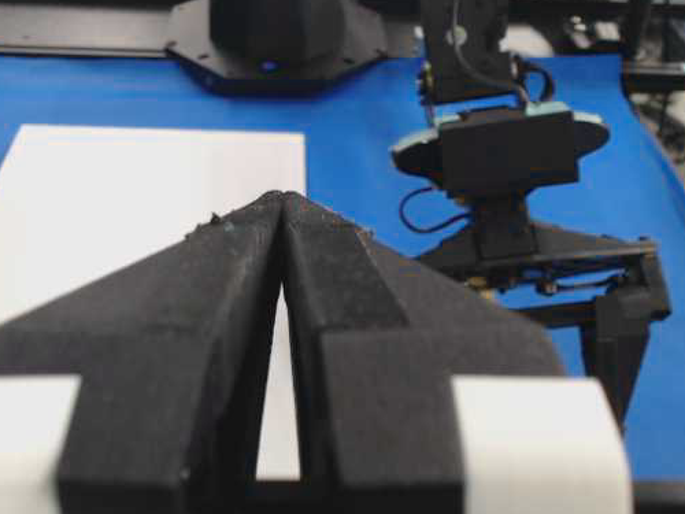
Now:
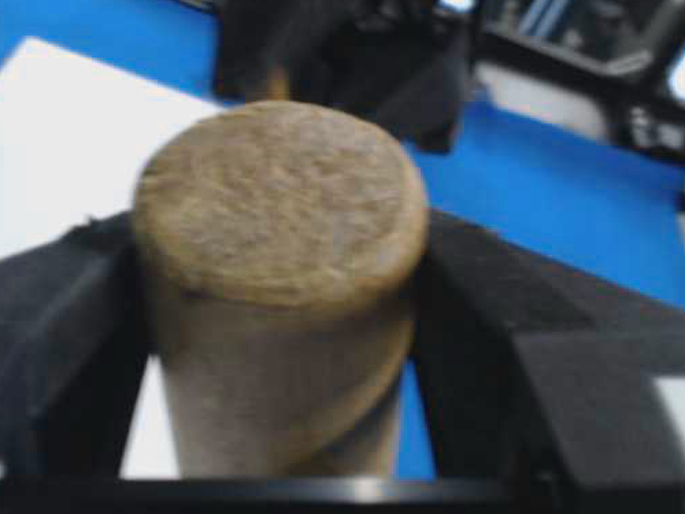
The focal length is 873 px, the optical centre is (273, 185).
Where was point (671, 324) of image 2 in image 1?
on the gripper
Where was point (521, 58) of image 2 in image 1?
hidden
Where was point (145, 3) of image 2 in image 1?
[113, 68]
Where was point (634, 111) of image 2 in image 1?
[573, 20]
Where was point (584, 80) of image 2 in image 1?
[518, 9]
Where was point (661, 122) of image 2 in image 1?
[598, 22]
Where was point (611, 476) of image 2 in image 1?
on the gripper
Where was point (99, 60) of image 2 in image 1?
[86, 126]
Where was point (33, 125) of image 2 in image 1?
[45, 191]
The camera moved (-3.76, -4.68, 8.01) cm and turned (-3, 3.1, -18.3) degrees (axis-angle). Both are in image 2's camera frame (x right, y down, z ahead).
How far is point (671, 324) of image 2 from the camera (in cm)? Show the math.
Match in image 1: it moves with the camera, so can't triangulate
Depth by eye ≈ 9.5 cm
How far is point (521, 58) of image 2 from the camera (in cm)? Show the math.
Match in image 1: hidden, so can't triangulate
Depth by eye ≈ 81.1 cm
